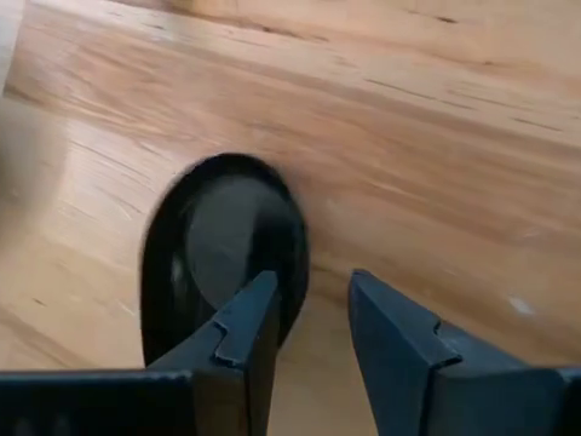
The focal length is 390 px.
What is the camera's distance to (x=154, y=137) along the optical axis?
129mm

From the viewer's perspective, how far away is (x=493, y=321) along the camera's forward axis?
0.101 m

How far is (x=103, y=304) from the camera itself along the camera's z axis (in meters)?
0.132

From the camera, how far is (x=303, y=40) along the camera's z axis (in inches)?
4.57

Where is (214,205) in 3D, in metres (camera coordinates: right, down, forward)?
(-0.023, -0.004, 0.121)

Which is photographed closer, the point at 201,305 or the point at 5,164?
the point at 201,305

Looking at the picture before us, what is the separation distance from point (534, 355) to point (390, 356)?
0.048 m

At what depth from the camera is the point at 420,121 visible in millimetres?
107

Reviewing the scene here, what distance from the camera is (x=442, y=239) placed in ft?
0.342

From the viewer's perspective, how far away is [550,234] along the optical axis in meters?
0.098

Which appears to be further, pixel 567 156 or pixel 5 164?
pixel 5 164

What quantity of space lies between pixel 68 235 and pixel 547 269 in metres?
0.149

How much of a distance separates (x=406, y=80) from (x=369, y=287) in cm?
5.8

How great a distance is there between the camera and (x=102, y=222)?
0.133 m

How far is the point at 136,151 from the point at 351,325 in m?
0.089

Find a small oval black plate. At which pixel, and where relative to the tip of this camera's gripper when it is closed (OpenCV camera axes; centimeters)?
(224, 262), offset (-2.8, -0.5, 1.0)

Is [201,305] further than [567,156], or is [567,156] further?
[201,305]

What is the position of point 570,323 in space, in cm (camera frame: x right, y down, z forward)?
(6.8, 2.6, 9.6)
